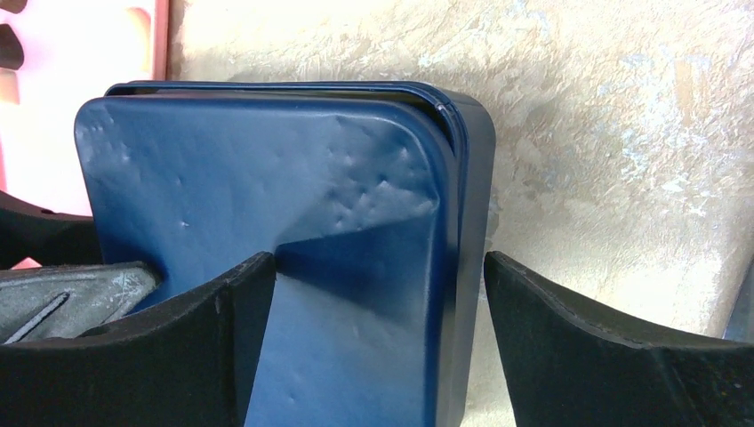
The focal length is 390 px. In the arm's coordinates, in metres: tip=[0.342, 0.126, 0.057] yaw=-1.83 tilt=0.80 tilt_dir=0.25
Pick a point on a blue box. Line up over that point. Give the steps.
Blue box: at (349, 164)
Spot straight below the gripper: (380, 259)
Gap right in the picture: about 0.001 m
Gap up in the picture: about 0.039 m
Picture right, in the arm's axes = (cos(yaw), sin(yaw)) = (cos(-1.83), sin(-1.83)) = (-0.256, -0.967)
Picture up, in the arm's axes = (-sin(yaw), cos(yaw)) = (0.967, -0.256)
Move = gap right * picture right + gap up * picture up = 0.001 * (-0.256, -0.967) + 0.039 * (0.967, -0.256) = (0.037, -0.011) m
Goal = tip + move = (0.342, 0.126) + (0.037, -0.011) = (0.379, 0.115) m
Distance to move = sqrt(0.037^2 + (-0.011)^2) = 0.039 m
Lined up to begin with (within 0.02 m)? 0.039 >= 0.02, so no
